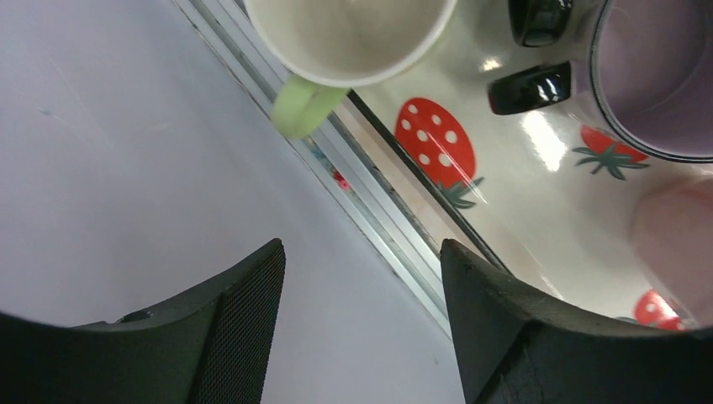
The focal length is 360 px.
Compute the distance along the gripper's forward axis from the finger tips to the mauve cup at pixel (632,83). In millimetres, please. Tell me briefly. 99 millimeters in the pointing direction.
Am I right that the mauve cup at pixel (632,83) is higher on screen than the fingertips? Yes.
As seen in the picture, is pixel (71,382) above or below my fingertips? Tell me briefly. In the picture, pixel (71,382) is below the fingertips.
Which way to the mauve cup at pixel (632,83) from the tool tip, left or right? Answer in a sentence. I'd say right.
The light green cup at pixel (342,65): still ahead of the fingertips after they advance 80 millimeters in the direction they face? no
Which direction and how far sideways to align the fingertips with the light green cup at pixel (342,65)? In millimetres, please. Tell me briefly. About 8 millimeters left.
